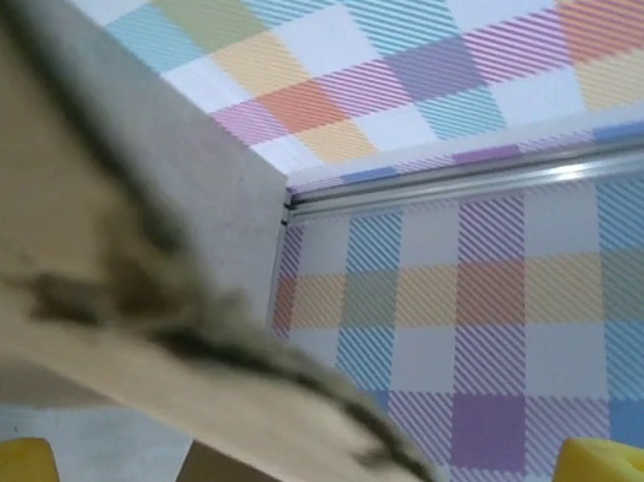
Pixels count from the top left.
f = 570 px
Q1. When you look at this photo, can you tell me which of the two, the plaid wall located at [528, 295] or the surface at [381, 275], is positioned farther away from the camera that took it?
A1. surface at [381, 275]

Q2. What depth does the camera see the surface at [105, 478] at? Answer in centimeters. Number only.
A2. 56.0

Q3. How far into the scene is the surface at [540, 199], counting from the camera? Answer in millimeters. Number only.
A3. 760

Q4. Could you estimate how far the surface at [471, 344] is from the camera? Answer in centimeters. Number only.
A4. 73.4

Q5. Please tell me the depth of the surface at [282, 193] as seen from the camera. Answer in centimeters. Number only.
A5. 88.2

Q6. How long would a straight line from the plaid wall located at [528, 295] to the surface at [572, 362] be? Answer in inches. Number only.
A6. 3.8

